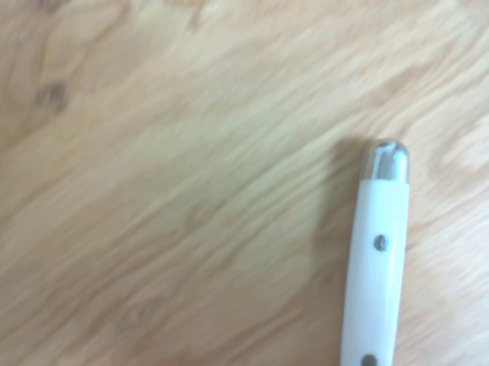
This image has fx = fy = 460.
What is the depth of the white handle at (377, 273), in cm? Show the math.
Physical span ≈ 1.6 cm
Endpoints: (347, 271), (401, 276)
Span in the image = sqrt((401 - 347)^2 + (276 - 271)^2) = 54 px
Distance from the camera = focal length * physical span / span in the image = 460 * 1.6 / 54 = 13.6 cm
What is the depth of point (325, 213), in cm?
15.4
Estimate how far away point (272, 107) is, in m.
0.159
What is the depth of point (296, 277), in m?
0.152
